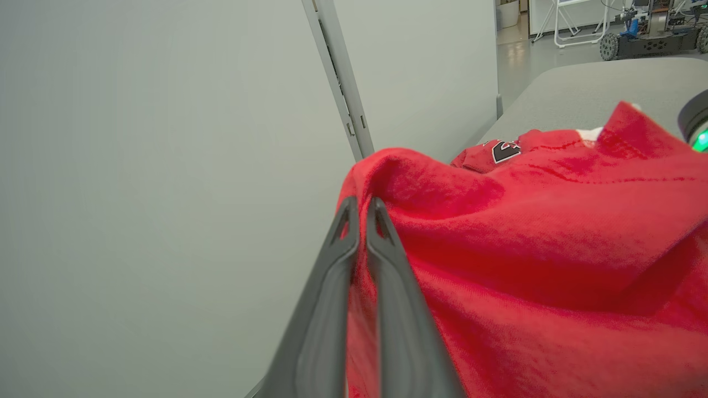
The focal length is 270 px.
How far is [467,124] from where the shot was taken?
1.13 m

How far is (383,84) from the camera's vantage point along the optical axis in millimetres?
770

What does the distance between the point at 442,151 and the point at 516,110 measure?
28.8 centimetres

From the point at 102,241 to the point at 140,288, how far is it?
106 mm

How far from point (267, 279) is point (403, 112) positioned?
0.64 m

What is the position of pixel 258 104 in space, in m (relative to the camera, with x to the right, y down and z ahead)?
(-0.200, -0.217, 0.547)

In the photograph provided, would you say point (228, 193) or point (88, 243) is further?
point (228, 193)

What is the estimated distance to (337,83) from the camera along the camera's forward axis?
0.68 metres

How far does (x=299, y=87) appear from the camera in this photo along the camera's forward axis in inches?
23.74

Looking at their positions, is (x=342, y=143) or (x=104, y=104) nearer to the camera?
(x=104, y=104)

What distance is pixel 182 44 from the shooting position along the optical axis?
1.405ft

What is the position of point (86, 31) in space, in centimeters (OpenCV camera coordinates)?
(-37.4, -24.7, 34.2)

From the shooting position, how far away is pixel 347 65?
2.224ft

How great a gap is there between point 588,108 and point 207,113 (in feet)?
3.00

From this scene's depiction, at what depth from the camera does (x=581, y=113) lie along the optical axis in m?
0.68

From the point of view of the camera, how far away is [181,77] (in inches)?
17.32

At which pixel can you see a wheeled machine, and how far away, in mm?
[642, 33], 1671 mm

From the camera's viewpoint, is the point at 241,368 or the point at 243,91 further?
the point at 241,368

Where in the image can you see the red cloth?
(525, 248)
